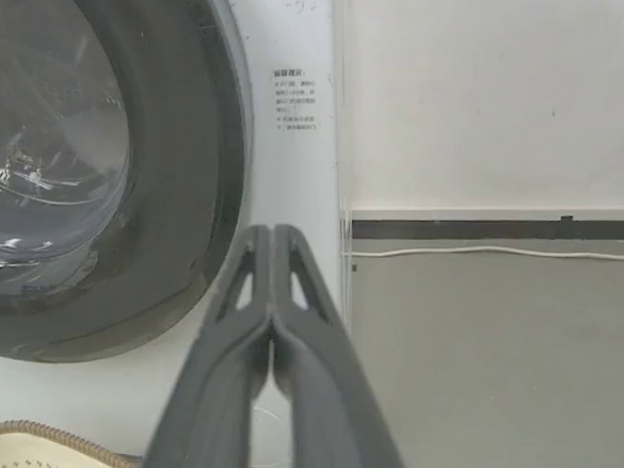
### closest to cam between the spot at pixel (576,327) and the spot at pixel (191,73)?
The spot at pixel (191,73)

### Depth to the spot at pixel (16,118), please. Measure in cm.
45.2 cm

### Straight-line distance, the spot at pixel (191,73) to the spot at pixel (137,78) (cm)?
5.0 cm

### Estimate the real-world distance between the spot at pixel (16,118) and the spot at pixel (86,195). Measure in cm.
9.4 cm

